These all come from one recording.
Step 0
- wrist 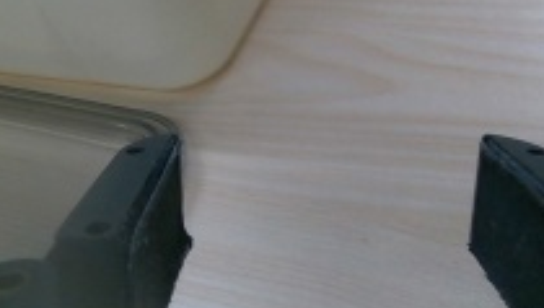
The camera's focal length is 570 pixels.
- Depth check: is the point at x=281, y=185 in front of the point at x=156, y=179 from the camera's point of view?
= no
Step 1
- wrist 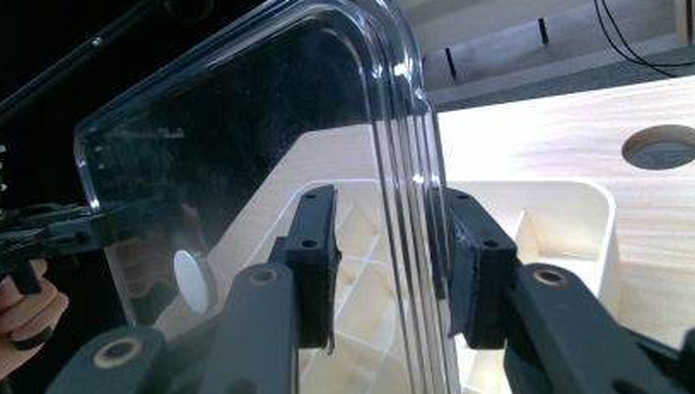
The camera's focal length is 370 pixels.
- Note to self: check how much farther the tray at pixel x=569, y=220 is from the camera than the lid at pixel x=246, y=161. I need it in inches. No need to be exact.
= 2
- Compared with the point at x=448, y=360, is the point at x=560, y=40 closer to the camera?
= no
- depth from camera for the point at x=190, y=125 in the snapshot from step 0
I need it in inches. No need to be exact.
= 8
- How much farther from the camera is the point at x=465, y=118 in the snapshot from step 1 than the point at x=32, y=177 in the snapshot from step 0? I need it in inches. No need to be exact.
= 9
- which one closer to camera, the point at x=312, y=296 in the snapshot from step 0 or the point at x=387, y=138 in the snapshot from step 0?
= point at x=312, y=296 in the snapshot from step 0
